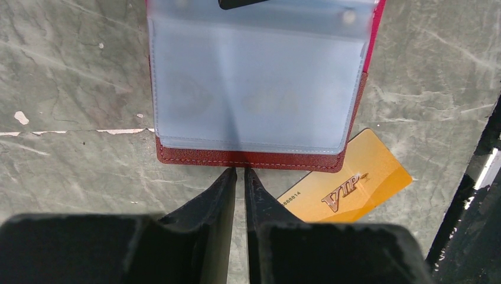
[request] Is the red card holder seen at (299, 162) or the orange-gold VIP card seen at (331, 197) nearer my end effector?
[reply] red card holder
